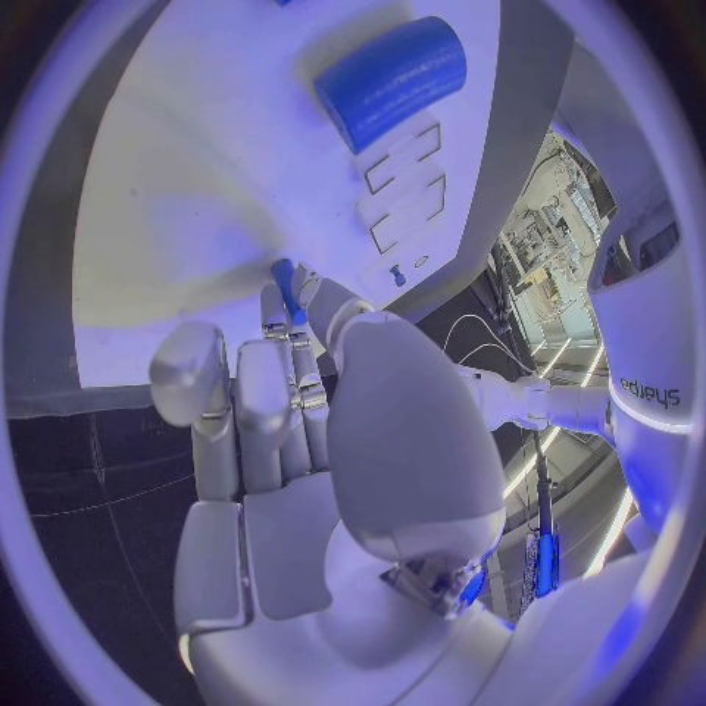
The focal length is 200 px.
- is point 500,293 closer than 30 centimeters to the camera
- no
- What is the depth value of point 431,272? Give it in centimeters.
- 33 centimeters
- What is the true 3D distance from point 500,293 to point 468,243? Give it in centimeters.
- 52 centimeters
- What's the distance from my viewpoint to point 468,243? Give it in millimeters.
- 303 millimeters
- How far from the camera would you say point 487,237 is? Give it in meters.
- 0.33 meters
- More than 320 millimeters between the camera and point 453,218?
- no
